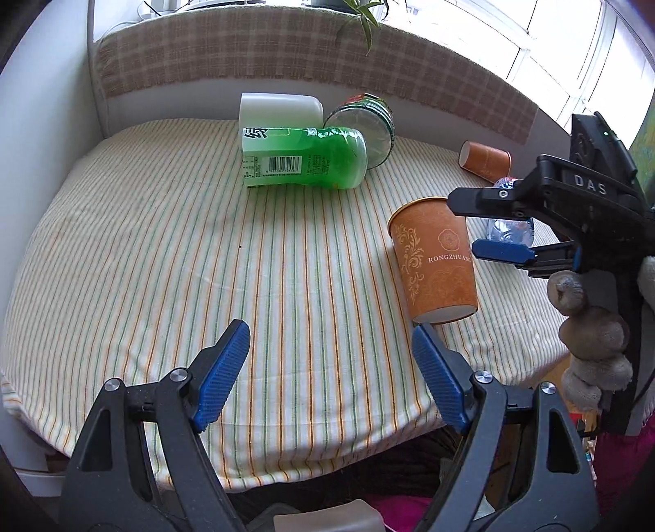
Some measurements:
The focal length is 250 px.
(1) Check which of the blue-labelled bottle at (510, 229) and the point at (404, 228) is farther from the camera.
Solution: blue-labelled bottle at (510, 229)
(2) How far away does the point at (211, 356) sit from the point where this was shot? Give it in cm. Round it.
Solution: 8
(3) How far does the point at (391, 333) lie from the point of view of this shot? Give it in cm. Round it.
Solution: 18
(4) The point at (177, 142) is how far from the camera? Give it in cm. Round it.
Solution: 27
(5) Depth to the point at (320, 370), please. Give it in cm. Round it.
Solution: 15
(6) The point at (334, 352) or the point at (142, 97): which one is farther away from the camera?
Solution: point at (142, 97)
